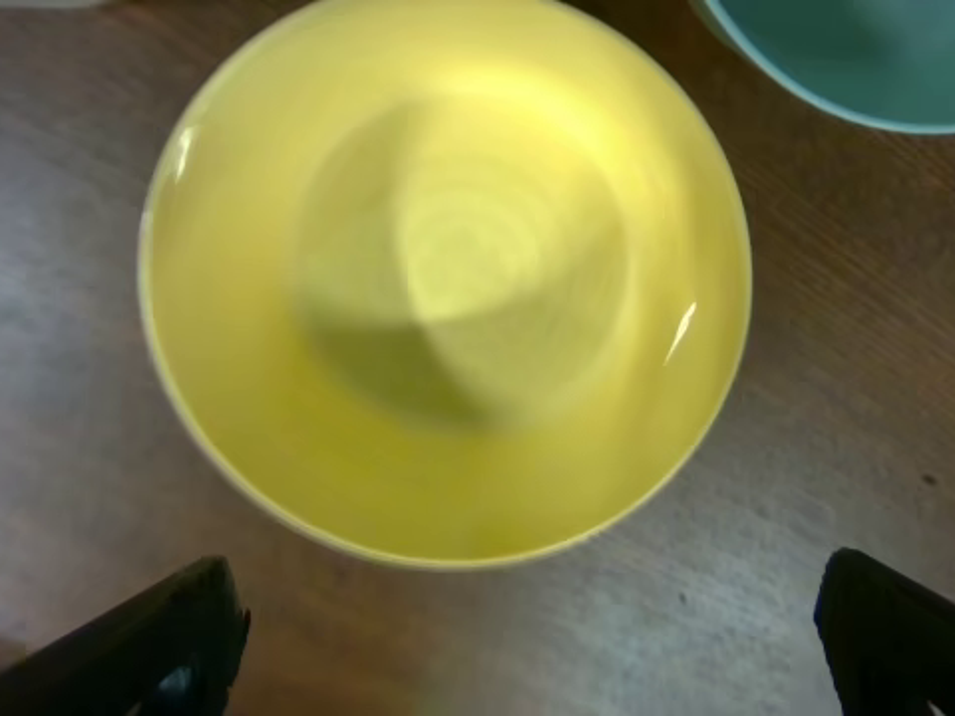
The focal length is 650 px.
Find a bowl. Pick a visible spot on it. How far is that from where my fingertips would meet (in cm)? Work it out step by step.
Where the fingertips would meet: at (531, 588), depth: about 9.5 cm
Bowl: at (444, 275), depth: about 17.1 cm
Forward = object depth - fingertip depth = 17.1 - 9.5 = 7.6 cm
Right of the fingertips: about -2.4 cm
Down from the fingertips: about -5.6 cm
Distance = sqrt(forward^2 + right^2 + down^2) = sqrt(7.6^2 + (-2.4)^2 + (-5.6)^2) = 9.7 cm
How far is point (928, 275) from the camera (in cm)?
17.9
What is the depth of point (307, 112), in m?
0.140
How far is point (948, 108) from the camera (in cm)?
12.9
